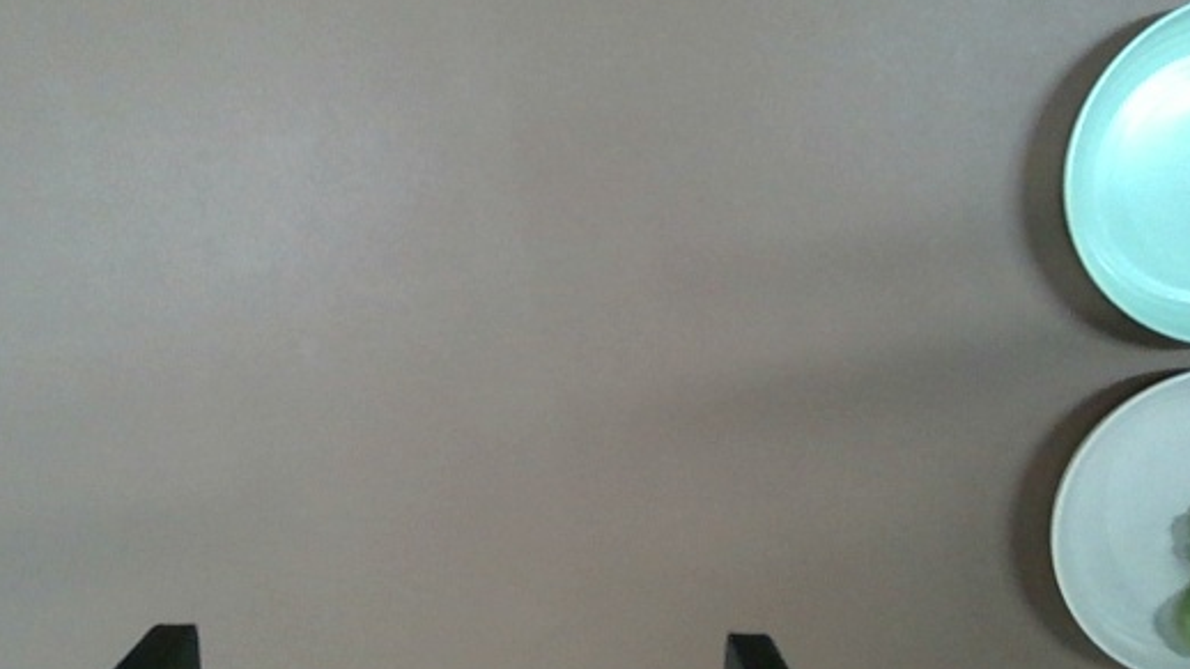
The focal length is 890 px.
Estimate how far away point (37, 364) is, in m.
0.565
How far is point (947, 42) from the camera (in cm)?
51.4
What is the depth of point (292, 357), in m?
0.557
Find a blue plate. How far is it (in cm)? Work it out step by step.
Position in the image: (1158, 148)
Opposite edges: (1155, 21), (1155, 329)
Span in pixels = 329 − 21 = 308 px
True span ≈ 17.2 cm
Distance from the camera = focal length × true span / span in pixels = 890 × 17.2 / 308 = 49.7 cm
